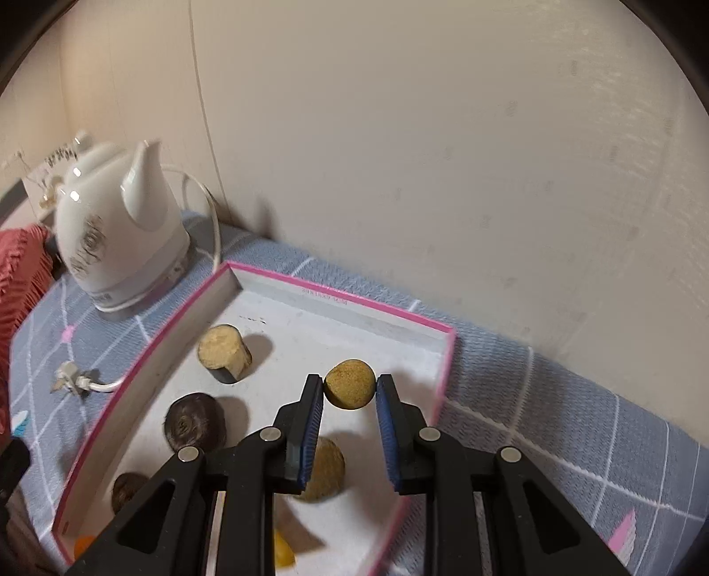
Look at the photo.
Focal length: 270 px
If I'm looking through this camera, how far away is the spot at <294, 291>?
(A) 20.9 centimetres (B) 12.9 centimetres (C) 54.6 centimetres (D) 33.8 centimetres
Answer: A
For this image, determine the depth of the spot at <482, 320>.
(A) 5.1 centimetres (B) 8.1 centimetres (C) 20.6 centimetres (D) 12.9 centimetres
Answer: C
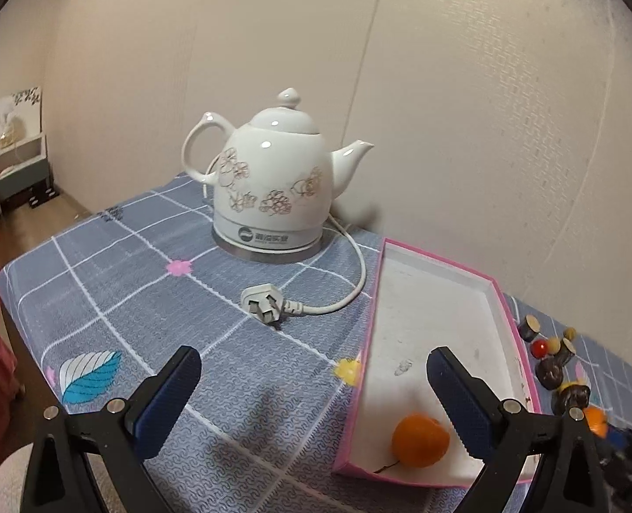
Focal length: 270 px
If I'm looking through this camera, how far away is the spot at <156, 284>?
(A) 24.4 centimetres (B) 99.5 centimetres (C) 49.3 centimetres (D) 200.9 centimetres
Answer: A
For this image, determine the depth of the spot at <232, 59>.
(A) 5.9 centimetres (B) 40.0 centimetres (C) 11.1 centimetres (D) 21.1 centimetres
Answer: B
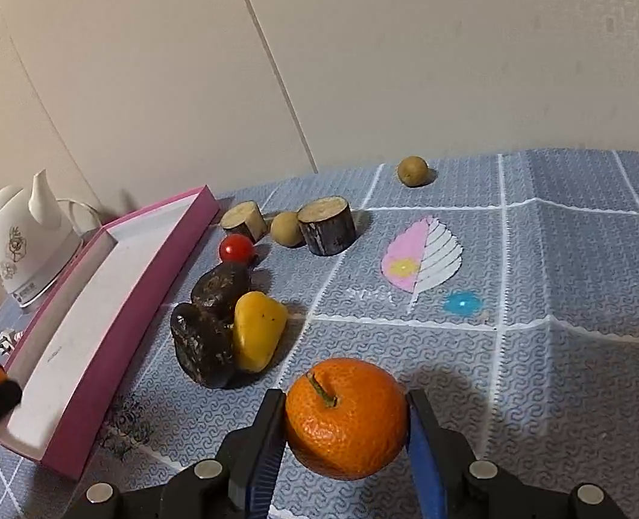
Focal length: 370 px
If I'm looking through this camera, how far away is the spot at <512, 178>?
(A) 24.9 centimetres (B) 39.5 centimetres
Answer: A
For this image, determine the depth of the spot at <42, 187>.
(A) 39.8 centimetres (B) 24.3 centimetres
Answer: A
